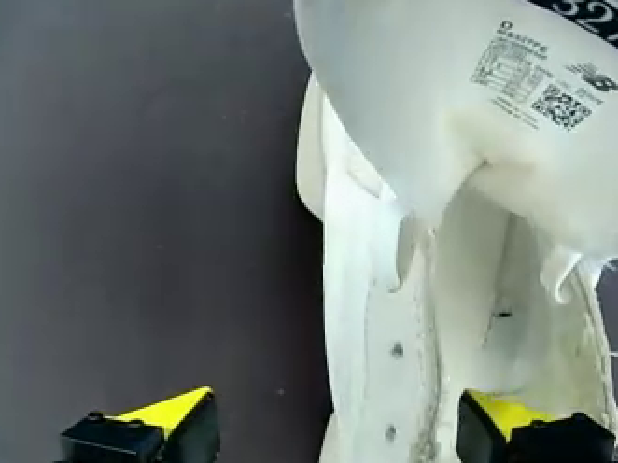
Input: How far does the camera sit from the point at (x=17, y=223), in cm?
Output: The depth is 18.4 centimetres.
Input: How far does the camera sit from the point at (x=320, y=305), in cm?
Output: The depth is 18.1 centimetres.
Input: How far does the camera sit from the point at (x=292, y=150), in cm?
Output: The depth is 18.5 centimetres.
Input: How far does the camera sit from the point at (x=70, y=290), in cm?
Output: The depth is 18.2 centimetres.
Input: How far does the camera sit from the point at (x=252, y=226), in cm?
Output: The depth is 18.3 centimetres.
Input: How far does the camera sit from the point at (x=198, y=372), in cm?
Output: The depth is 17.9 centimetres.
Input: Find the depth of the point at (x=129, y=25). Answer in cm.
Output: Maybe 19.0 centimetres.
